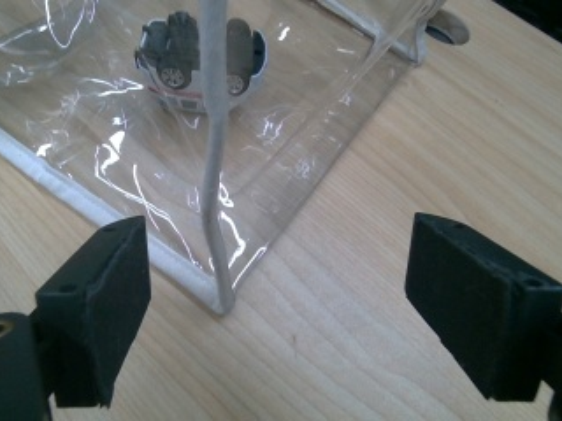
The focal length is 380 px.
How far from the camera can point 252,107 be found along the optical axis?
233mm

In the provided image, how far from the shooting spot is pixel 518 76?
12.68 inches

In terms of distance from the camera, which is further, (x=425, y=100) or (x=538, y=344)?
(x=425, y=100)

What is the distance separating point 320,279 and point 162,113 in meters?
0.127

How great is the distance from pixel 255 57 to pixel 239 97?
0.095 ft

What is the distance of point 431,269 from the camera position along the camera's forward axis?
8.8 centimetres

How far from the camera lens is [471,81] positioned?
30.3 centimetres

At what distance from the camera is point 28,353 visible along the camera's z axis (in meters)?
0.052

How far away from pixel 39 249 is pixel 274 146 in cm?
13.3

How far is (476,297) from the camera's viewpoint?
75 millimetres

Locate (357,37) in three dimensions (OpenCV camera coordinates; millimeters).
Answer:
(57, -130, 293)

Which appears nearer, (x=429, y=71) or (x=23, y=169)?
(x=23, y=169)

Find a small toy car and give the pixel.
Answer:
(194, 58)

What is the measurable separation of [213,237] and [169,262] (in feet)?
0.077

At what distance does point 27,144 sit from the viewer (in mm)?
182

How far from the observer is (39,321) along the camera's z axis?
59 millimetres

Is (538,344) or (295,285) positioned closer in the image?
(538,344)

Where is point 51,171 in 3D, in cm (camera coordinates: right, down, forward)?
(-11.3, -2.0, 17.8)
